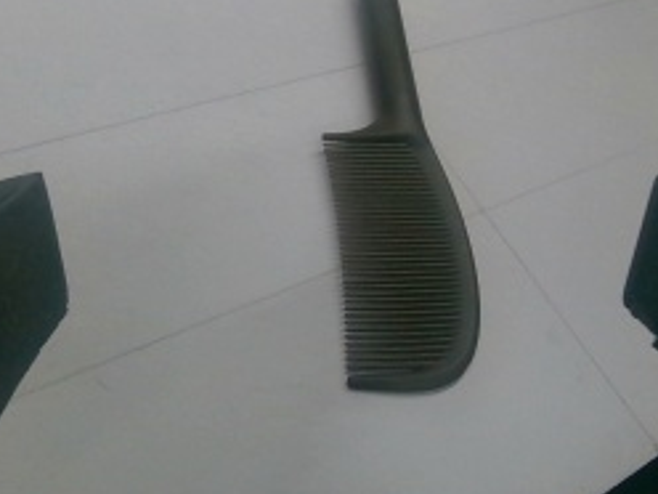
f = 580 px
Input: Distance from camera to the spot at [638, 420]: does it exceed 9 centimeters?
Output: yes
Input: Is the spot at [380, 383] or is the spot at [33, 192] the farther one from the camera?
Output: the spot at [380, 383]
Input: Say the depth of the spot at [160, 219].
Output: 21.0 centimeters
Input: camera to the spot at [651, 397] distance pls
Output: 21.5 centimeters
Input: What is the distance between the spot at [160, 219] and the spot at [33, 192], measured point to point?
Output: 13.3 centimeters
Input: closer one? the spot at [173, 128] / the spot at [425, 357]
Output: the spot at [425, 357]
